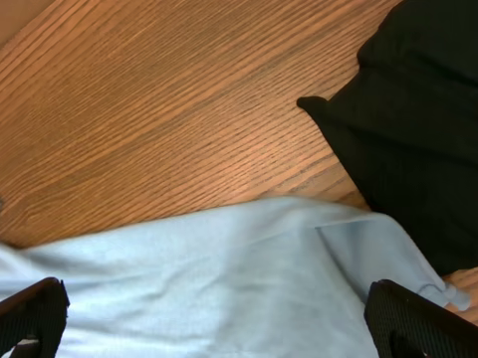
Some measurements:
Find the gripper displacement, left-right and up-down in the camera view, that aligns it with the black garment at (428, 123). Answer in a sentence.
In the plane normal to the approach direction, the tool must move to align with the black garment at (428, 123) by 13.8 centimeters to the right and 1.6 centimeters up.

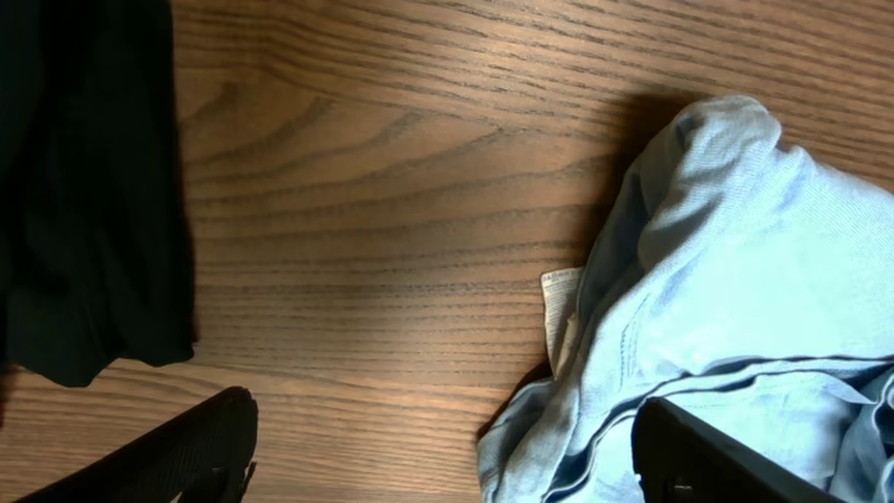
Find the gripper displacement, left-right and up-down in the camera view, that aligns it with the black garment at (94, 239). Answer in a sentence.
In the plane normal to the approach direction, the tool must move to align with the black garment at (94, 239) by 11.5 centimeters to the left and 1.2 centimeters up.

